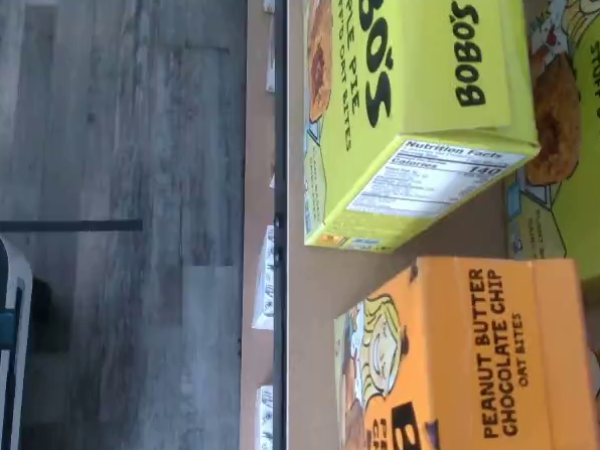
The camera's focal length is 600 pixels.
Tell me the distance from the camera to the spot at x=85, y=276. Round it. Estimated at 101 cm.
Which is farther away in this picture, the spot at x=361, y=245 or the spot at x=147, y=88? The spot at x=147, y=88 is further away.
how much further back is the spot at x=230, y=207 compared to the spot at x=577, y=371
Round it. Depth difference is 90 cm.
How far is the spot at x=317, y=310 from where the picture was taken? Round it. It's roughly 32 cm from the lens.
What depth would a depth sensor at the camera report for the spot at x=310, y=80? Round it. 32 cm.
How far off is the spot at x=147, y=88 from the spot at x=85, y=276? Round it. ~36 cm
